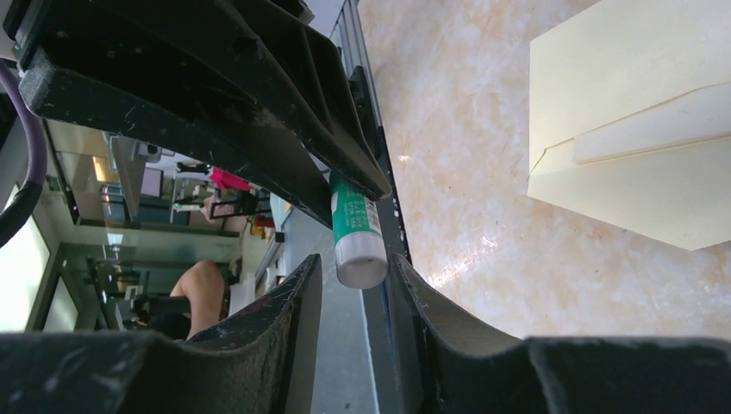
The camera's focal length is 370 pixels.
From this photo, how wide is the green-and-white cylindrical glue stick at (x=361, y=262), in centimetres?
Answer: My estimate is 1.8 centimetres.
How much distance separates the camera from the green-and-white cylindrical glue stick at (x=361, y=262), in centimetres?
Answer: Close to 13.2 centimetres.
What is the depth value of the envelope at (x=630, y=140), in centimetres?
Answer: It's roughly 22.1 centimetres from the lens.
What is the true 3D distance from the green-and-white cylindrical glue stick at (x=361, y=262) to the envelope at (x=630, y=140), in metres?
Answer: Estimated: 0.193 metres.
